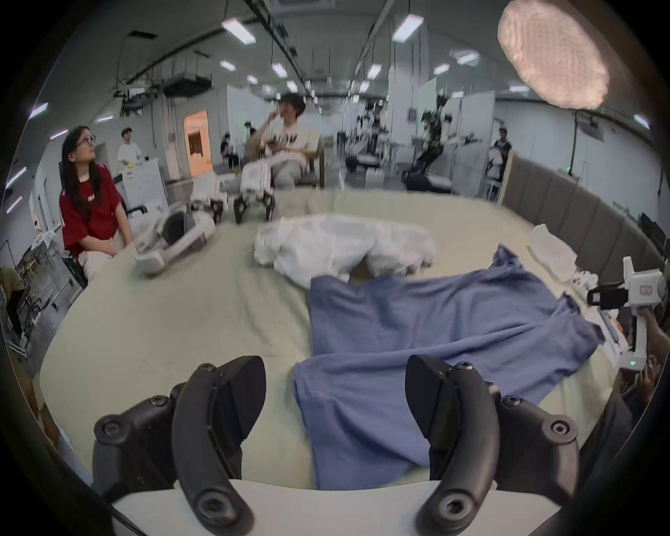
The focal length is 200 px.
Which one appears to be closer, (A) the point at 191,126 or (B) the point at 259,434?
(B) the point at 259,434

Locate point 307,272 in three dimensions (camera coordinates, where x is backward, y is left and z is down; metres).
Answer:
(-0.344, 0.049, 0.007)

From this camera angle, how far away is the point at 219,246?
1.561ft

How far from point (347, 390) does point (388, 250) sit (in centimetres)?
23.4

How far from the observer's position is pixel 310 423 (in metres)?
0.17

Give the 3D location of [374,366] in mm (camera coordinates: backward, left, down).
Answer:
(-230, -50, 125)

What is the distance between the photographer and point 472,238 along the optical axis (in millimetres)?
535

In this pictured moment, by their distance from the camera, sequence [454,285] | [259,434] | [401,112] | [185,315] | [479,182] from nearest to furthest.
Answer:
[259,434], [185,315], [454,285], [479,182], [401,112]

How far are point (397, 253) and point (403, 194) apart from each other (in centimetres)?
67.0

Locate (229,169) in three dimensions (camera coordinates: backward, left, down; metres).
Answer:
(-4.878, 3.171, -2.952)

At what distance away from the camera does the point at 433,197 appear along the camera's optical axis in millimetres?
884

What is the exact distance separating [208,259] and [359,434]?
472 mm

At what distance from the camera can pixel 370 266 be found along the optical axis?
36.0 centimetres

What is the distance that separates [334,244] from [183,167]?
7738mm

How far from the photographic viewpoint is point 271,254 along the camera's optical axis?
39.4 centimetres

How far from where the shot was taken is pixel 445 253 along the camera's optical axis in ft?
1.50

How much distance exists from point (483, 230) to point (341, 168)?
420.6cm

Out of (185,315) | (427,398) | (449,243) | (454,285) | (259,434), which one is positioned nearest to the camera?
(427,398)

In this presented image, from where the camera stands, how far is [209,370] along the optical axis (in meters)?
0.07

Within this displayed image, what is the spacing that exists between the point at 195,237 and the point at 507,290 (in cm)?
77.0

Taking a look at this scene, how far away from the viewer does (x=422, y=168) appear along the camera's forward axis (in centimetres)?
232.8

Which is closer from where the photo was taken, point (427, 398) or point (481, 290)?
point (427, 398)

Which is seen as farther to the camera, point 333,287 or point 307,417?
point 333,287
